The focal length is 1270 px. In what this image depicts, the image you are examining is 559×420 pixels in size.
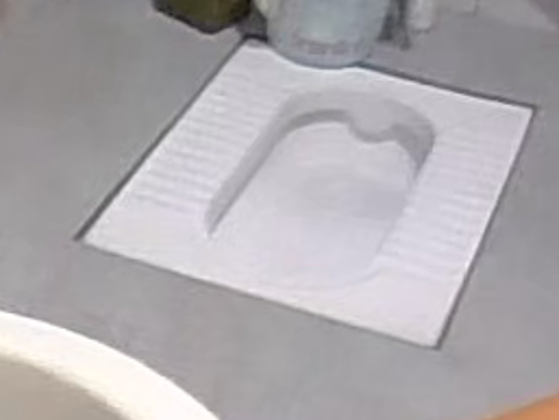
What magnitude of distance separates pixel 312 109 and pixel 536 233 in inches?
15.81

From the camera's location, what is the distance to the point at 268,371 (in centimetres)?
132.1

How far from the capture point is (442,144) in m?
1.706

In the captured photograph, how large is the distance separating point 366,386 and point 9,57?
2.317 feet

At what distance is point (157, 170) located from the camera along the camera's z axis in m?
1.620

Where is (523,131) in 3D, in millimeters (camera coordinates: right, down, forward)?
(331, -106, 1747)

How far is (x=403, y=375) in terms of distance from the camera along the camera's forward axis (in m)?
1.339

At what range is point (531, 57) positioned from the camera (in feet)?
6.259

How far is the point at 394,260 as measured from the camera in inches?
57.87

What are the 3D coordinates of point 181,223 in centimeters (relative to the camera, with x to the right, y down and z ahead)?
(-12.0, 1.6, 154.6)

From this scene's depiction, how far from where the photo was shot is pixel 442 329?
138.9cm

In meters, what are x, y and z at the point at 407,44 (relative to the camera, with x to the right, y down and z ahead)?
(0.189, -0.244, 1.903)

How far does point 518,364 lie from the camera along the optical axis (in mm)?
1360

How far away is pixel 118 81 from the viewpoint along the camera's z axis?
1.812 meters
